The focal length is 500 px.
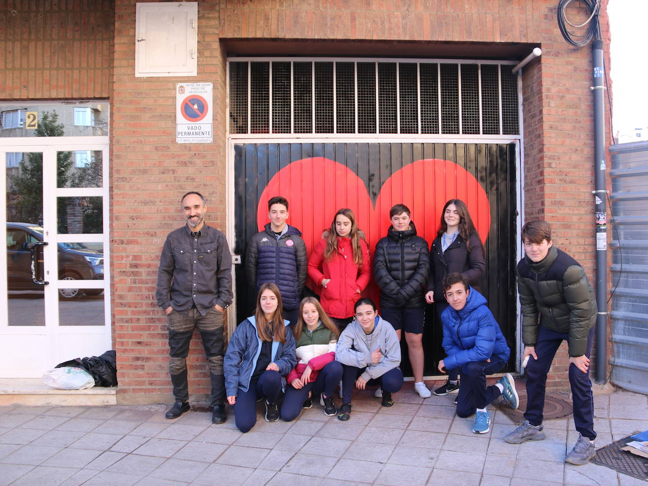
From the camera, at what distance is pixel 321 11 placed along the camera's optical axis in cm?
474

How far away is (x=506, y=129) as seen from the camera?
5330 mm

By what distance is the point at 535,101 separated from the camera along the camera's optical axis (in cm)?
499

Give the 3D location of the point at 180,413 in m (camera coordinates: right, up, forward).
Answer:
(-1.25, -1.49, 4.44)

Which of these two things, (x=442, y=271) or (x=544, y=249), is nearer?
(x=544, y=249)

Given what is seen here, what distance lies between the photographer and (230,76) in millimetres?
5213

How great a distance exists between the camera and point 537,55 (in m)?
4.88

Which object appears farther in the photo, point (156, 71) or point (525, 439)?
point (156, 71)

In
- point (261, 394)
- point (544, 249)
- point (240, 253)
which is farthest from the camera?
point (240, 253)

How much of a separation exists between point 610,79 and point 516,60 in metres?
0.93

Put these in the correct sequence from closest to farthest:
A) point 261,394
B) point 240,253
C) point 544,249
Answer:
1. point 544,249
2. point 261,394
3. point 240,253

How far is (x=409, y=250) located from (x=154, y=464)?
275 cm

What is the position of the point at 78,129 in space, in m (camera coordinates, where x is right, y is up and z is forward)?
(-2.47, 1.14, 5.14)

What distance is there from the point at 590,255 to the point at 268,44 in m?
3.75

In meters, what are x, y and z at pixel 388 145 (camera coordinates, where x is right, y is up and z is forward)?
(0.67, 1.01, 5.21)

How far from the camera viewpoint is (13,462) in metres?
3.57

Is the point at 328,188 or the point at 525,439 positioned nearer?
the point at 525,439

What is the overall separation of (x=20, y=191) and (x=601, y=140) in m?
5.75

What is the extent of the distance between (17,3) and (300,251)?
367 centimetres

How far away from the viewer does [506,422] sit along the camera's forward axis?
4.10m

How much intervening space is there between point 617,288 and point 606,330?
1.38 ft

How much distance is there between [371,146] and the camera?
17.1 feet

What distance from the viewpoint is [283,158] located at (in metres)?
5.18
